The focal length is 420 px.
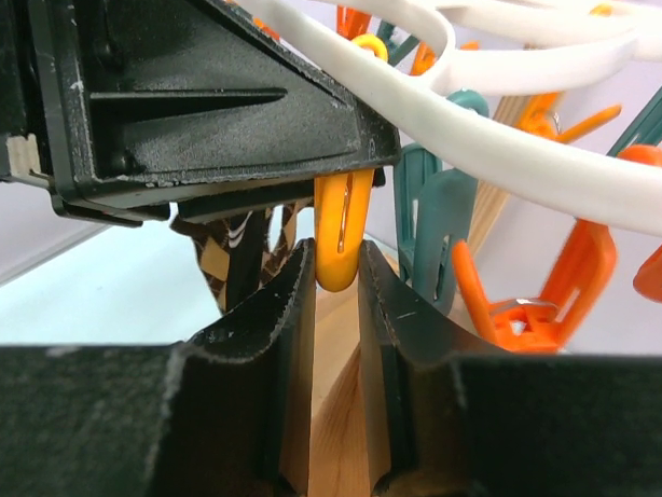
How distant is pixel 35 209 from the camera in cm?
64.6

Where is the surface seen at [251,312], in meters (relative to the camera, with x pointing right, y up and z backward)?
(-0.019, -0.015, -0.096)

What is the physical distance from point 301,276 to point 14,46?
110 millimetres

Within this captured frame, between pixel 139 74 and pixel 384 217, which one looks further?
pixel 384 217

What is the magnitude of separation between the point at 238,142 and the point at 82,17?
0.182ft

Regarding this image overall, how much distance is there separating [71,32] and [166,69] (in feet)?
0.086

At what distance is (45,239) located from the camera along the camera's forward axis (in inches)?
26.65

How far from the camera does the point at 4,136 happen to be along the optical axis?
12.0 centimetres

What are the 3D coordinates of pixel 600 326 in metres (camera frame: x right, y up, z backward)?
(0.352, -0.102, -0.525)

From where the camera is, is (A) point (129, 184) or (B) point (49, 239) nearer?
(A) point (129, 184)

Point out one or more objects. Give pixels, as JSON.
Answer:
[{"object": "argyle sock", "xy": [236, 258]}]

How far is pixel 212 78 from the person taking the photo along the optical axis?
12.5cm

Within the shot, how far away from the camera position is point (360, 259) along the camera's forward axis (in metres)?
0.142

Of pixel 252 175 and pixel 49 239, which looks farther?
pixel 49 239

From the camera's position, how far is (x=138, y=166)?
0.125m

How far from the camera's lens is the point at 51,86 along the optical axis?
0.114 metres

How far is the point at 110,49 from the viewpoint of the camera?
0.121 metres
